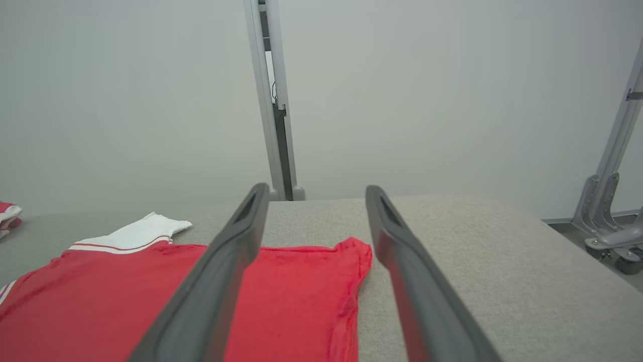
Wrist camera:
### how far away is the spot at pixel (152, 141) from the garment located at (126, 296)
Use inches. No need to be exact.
Roughly 25 in

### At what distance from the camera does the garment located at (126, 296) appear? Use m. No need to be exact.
Roughly 0.26 m

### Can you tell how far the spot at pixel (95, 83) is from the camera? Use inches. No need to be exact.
Roughly 26 in

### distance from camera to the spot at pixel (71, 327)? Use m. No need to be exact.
Roughly 0.22 m

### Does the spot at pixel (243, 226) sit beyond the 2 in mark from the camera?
Yep

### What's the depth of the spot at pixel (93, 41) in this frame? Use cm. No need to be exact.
Roughly 63 cm

